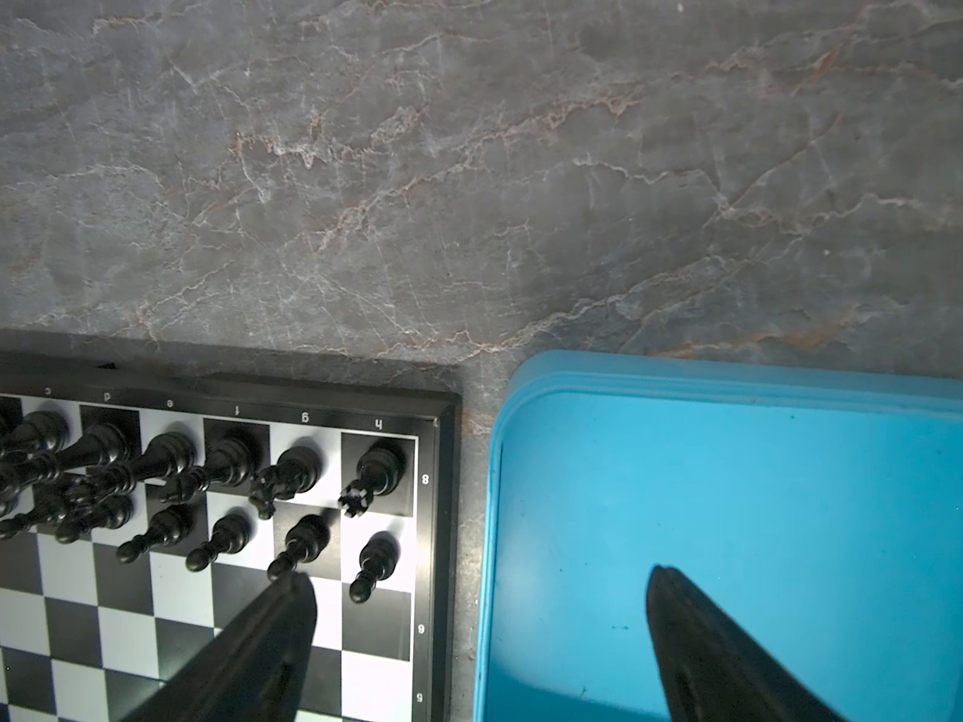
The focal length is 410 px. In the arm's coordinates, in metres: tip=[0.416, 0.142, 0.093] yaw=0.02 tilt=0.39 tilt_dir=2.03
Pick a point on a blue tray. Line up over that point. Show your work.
Blue tray: at (790, 531)
Where the gripper would land: (488, 532)
Error right in the image ≈ 0.112 m
Error up in the image ≈ -0.020 m
Image right, in the arm's axes = (cos(yaw), sin(yaw)) = (cos(0.02), sin(0.02)) = (1.000, 0.020)
Image up, in the arm's axes = (-sin(yaw), cos(yaw)) = (-0.020, 1.000)
Move = error right · image right + error up · image up = 0.112 · (1.000, 0.020) + (-0.020) · (-0.020, 1.000) = (0.112, -0.018) m
Target = tip + move = (0.416, 0.142) + (0.112, -0.018) = (0.528, 0.124) m
Distance to move = √(0.112² + (-0.018)²) = 0.113 m
Lined up to begin with (within 0.02 m)? 0.113 ≥ 0.02, so no
